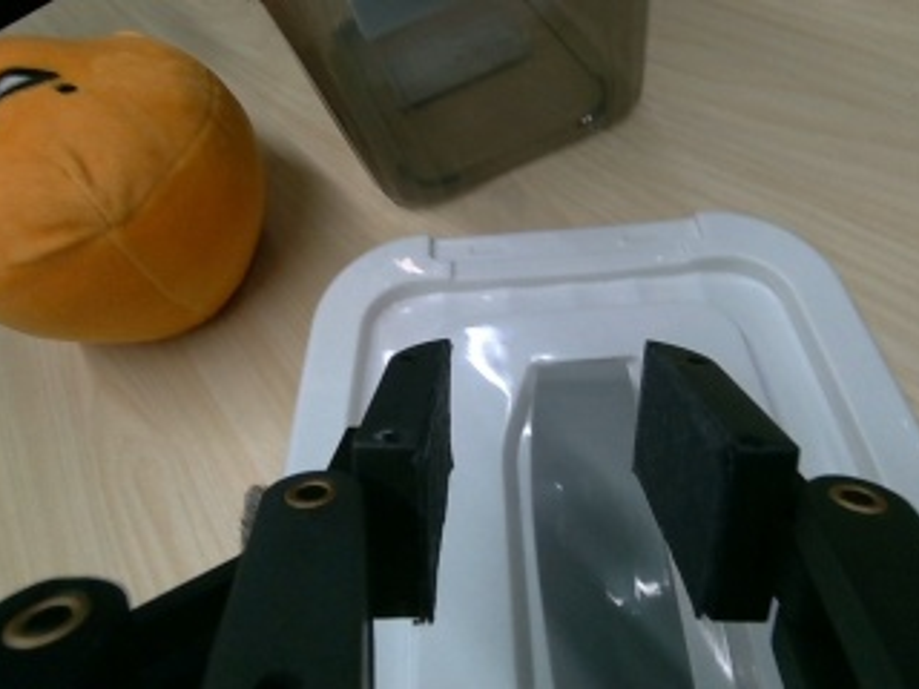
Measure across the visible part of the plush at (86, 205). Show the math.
Real size ≈ 10.4 cm
Endpoints: (86, 41), (86, 340)
Size in the image = 340 - 41 = 299 px
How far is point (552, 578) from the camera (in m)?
0.139
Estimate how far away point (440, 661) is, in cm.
15.8
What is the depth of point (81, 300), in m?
0.206
